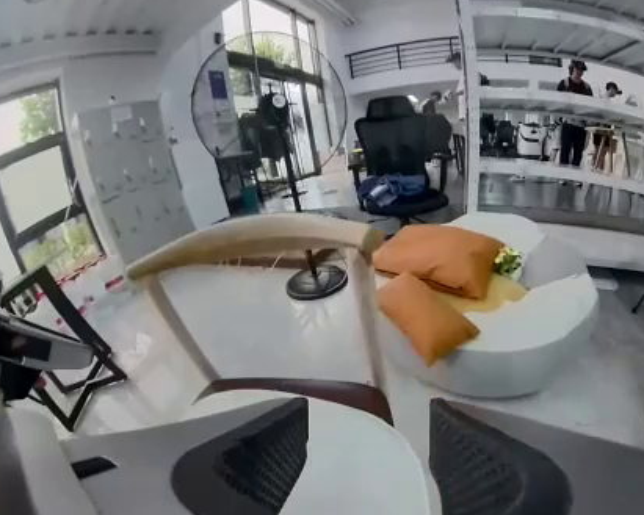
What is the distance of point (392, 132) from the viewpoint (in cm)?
168.8

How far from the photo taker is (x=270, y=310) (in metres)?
1.50

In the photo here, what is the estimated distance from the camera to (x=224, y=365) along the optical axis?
1.16 meters

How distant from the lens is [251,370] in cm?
108.6

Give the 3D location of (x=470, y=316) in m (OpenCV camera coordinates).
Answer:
(0.489, 0.194, 0.674)

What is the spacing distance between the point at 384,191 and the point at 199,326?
4.989ft

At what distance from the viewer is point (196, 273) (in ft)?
8.19

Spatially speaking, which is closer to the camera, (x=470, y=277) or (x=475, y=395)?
(x=475, y=395)

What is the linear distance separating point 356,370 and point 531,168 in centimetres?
137.0

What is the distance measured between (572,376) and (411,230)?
38.35 inches

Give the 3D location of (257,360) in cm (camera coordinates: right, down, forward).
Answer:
(-33.4, 50.7, 113.1)

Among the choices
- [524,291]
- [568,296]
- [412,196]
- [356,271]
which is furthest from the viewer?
[412,196]

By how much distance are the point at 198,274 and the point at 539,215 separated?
3.23m

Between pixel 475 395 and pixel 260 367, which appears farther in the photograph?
pixel 260 367

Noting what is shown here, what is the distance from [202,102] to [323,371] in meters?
4.12

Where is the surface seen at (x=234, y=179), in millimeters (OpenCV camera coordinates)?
(-1485, -1312, 3945)

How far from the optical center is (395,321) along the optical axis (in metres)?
0.75

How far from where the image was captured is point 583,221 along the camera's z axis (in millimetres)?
1229

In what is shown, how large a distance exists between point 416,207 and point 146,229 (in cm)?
278.9

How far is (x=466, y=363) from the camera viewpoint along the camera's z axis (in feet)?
1.89

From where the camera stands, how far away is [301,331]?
49.30 inches

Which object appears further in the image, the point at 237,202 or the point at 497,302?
the point at 237,202

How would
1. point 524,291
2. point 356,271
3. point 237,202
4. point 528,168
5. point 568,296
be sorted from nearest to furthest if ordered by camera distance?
point 356,271 < point 568,296 < point 524,291 < point 528,168 < point 237,202
